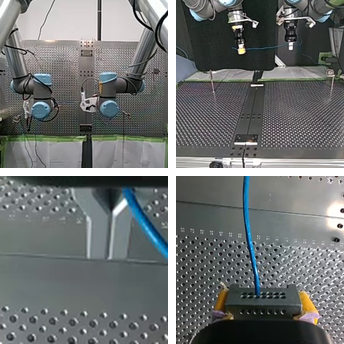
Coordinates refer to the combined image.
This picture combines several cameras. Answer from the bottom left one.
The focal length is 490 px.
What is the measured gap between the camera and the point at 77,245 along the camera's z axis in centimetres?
55.5

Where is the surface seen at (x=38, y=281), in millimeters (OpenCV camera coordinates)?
(-48, 22, 524)

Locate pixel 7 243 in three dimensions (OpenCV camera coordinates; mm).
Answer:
(-86, -18, 552)

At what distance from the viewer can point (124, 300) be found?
51.4 cm

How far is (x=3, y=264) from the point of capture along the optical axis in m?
0.535

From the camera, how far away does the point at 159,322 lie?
1.645ft

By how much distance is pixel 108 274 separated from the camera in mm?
533

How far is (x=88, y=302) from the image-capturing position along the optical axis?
1.678 ft

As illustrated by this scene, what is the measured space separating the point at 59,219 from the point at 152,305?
151 millimetres

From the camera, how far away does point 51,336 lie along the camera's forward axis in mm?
488

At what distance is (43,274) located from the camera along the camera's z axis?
20.84 inches

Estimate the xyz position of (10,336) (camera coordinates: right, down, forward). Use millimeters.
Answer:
(-72, 75, 486)

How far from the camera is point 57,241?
0.556m
